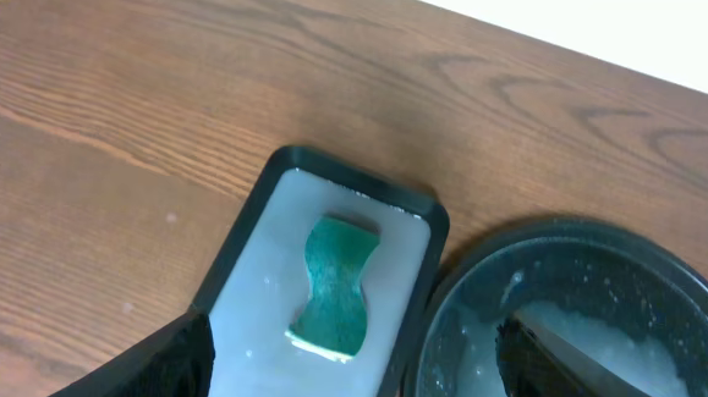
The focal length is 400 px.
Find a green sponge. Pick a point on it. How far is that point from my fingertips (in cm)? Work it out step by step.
Where the fingertips would meet: pixel (352, 331), depth ≈ 9.5 cm
Green sponge: pixel (327, 330), depth ≈ 34.4 cm
Ahead = object depth - fingertip depth = 34.4 - 9.5 = 24.9 cm
Right of the fingertips ≈ -2.4 cm
Down from the fingertips ≈ 8.8 cm
Straight-line distance = sqrt(ahead^2 + right^2 + down^2) = sqrt(24.9^2 + (-2.4)^2 + 8.8^2) = 26.5 cm
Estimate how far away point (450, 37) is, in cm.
52.0
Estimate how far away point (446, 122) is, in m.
0.471
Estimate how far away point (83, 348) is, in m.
0.351
